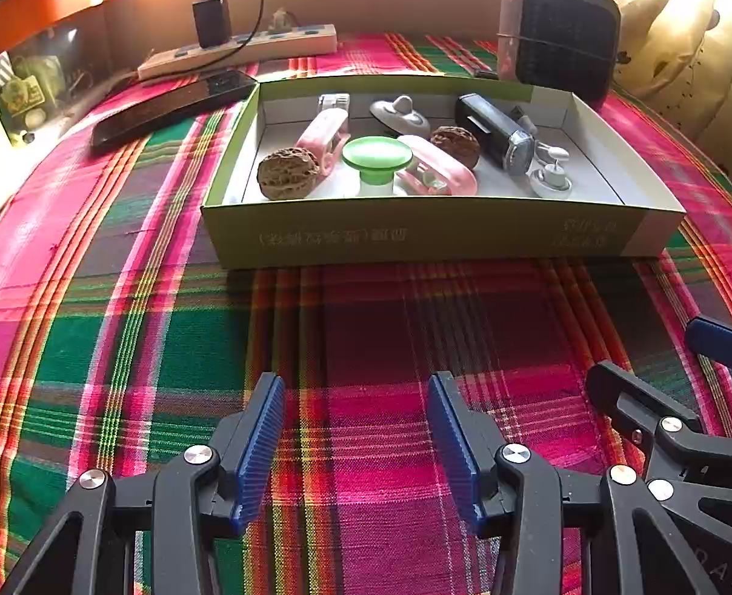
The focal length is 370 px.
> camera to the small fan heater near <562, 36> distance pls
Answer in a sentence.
The small fan heater near <562, 36> sits about 233 millimeters away.
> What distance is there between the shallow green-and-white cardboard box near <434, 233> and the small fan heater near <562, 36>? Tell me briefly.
About 262 millimeters apart.
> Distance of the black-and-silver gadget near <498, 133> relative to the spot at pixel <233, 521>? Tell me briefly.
Around 223 millimeters.
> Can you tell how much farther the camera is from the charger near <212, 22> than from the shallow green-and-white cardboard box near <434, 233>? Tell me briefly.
Close to 183 millimeters.
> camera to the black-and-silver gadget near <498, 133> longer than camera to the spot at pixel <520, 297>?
Yep
